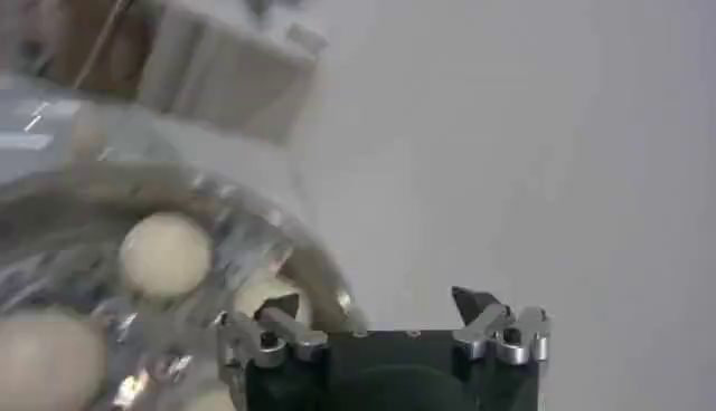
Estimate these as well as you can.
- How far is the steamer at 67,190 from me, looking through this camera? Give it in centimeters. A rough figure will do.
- 27 cm
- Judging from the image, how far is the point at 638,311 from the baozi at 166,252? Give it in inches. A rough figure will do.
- 17 in
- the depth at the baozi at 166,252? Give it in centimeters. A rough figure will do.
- 29 cm
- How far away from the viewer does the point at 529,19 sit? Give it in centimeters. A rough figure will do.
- 48 cm
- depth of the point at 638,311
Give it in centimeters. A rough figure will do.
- 35 cm
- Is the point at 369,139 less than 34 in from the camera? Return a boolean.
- true
